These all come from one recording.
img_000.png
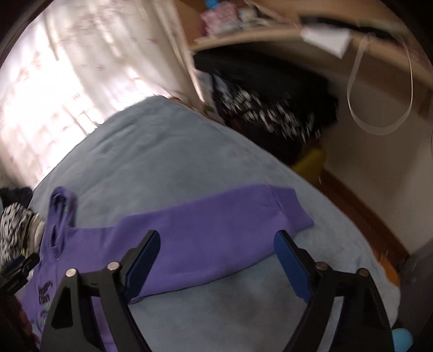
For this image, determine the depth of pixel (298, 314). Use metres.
0.154
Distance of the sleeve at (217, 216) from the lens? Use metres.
0.272
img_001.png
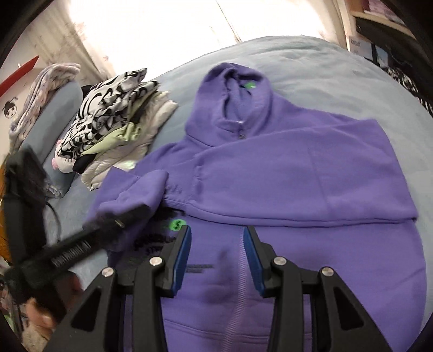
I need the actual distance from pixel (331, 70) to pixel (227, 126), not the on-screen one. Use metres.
0.413
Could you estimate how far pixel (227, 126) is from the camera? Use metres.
0.299
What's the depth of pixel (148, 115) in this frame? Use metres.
0.386
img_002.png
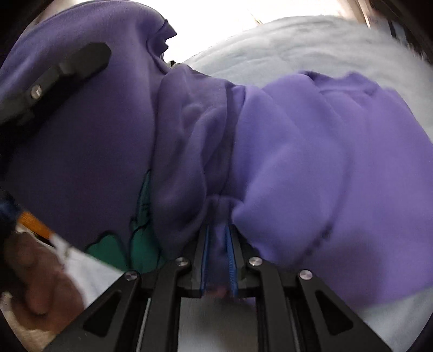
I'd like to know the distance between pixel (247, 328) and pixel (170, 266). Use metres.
0.092
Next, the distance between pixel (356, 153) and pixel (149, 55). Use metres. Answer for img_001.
1.332
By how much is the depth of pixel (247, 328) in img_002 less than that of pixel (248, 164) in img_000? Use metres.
0.247
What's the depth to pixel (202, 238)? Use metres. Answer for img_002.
0.094
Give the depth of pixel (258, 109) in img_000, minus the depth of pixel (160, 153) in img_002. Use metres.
0.477
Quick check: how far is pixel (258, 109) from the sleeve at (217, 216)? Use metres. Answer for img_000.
0.492
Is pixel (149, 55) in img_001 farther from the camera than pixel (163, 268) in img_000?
yes
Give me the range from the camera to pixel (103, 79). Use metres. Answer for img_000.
0.761
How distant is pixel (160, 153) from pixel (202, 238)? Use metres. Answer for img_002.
0.059
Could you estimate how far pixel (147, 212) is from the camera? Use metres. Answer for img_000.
0.323
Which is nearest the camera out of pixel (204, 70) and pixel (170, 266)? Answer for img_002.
pixel (170, 266)
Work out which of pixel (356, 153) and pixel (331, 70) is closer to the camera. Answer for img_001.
pixel (356, 153)
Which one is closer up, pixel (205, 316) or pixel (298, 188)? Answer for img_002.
pixel (298, 188)
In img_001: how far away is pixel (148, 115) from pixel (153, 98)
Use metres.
0.065
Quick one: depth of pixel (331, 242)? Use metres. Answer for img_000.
0.206
